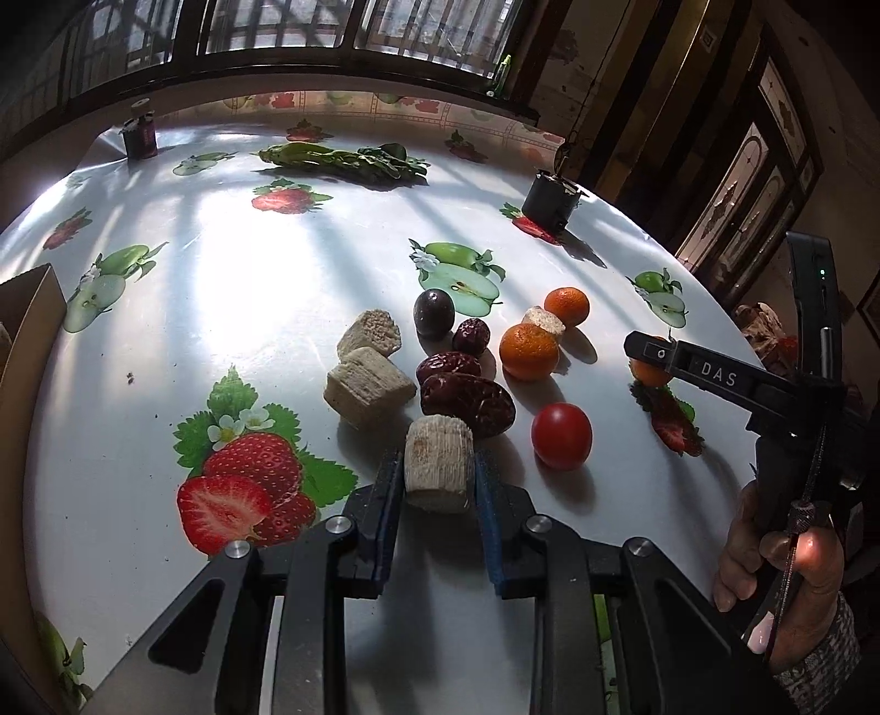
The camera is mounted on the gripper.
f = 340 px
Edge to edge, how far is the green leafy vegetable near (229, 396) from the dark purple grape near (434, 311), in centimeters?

8.9

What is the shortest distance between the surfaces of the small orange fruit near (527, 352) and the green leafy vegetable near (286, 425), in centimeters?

10.6

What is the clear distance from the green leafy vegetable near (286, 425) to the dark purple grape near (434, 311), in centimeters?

7.8

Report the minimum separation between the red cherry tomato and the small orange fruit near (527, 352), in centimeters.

2.8

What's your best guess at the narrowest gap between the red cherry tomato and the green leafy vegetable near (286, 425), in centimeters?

10.2

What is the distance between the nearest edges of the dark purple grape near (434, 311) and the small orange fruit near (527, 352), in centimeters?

2.7

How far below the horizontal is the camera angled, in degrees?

46

